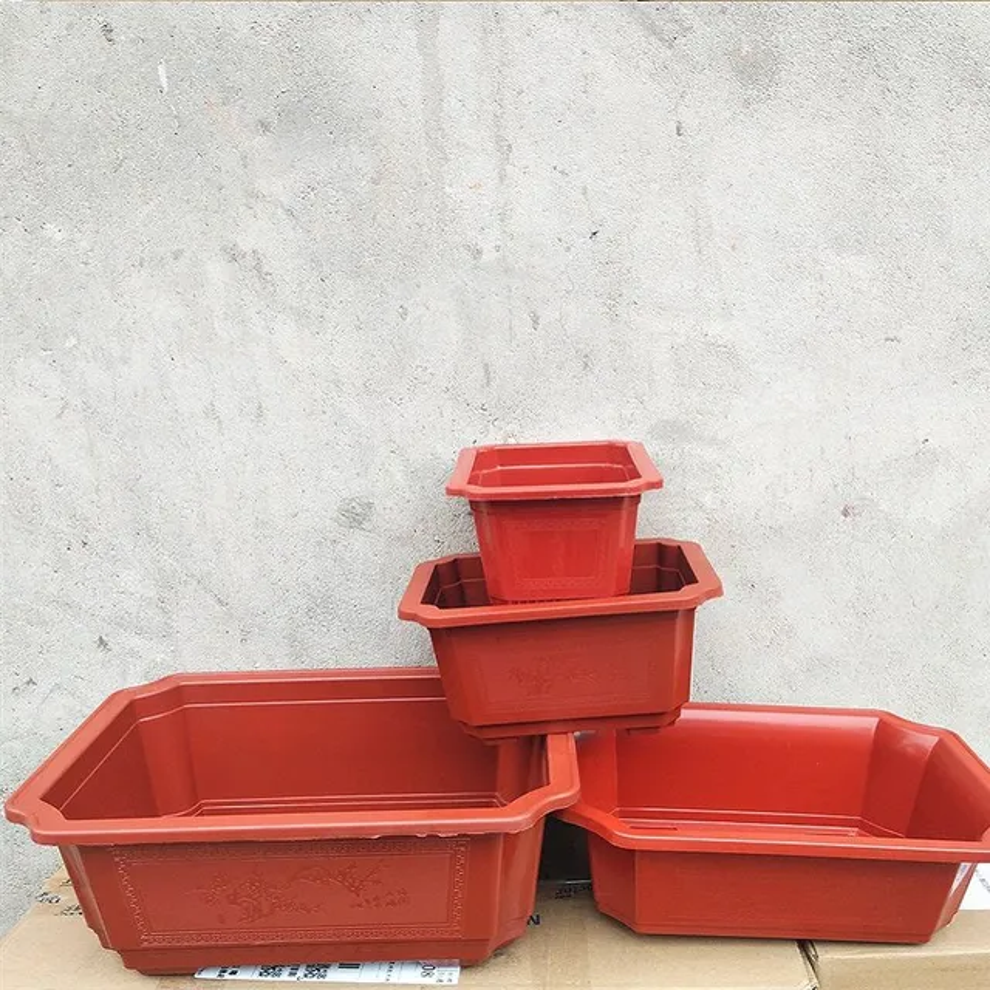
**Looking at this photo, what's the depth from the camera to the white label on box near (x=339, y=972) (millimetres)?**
The distance from the camera to the white label on box near (x=339, y=972) is 894 millimetres.

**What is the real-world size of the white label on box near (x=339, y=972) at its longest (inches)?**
The span of the white label on box near (x=339, y=972) along its longest direction is 7.1 inches.

